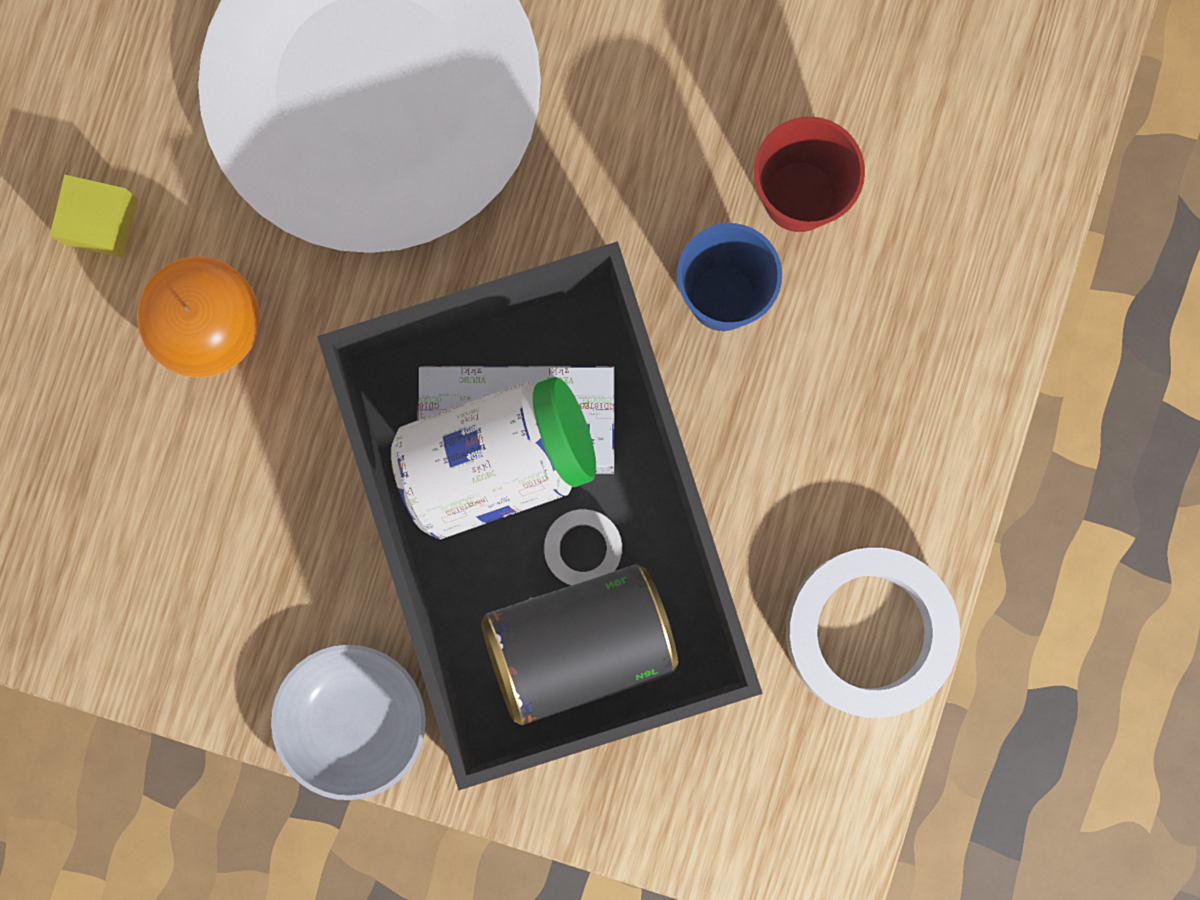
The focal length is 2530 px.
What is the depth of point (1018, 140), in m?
1.726
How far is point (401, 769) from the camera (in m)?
1.677
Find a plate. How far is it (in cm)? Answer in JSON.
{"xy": [369, 112], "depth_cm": 172.8}
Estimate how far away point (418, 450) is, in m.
1.567
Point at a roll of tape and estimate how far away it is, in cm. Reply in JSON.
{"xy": [571, 523], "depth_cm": 169.0}
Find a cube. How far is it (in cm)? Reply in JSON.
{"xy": [93, 216], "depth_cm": 168.7}
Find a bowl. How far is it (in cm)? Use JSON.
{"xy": [348, 722], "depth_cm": 170.1}
